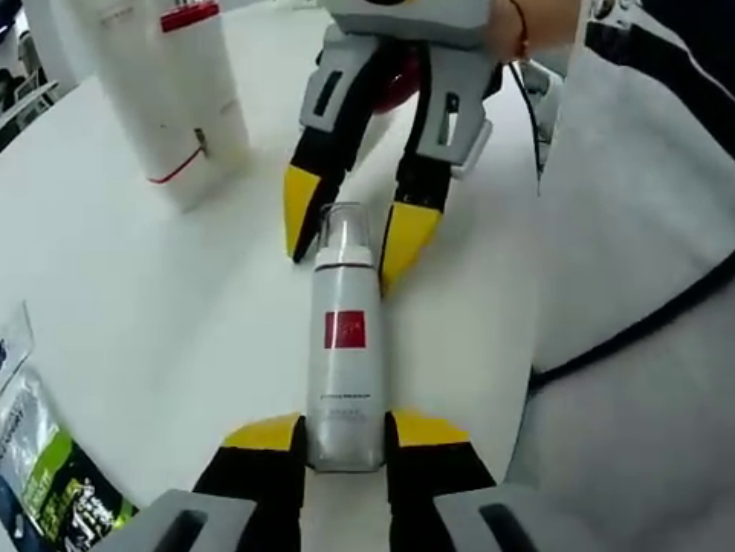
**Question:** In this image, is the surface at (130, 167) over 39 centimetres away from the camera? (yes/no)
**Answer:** No.

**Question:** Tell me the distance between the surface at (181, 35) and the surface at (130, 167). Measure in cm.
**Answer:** 16.2

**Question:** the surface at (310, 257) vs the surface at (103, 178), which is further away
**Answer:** surface at (103, 178)

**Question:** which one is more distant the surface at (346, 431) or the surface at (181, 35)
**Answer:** surface at (181, 35)

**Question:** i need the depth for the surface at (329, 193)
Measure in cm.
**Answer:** 16.1

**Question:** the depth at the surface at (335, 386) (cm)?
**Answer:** 10.8

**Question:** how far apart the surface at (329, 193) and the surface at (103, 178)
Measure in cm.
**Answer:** 25.2

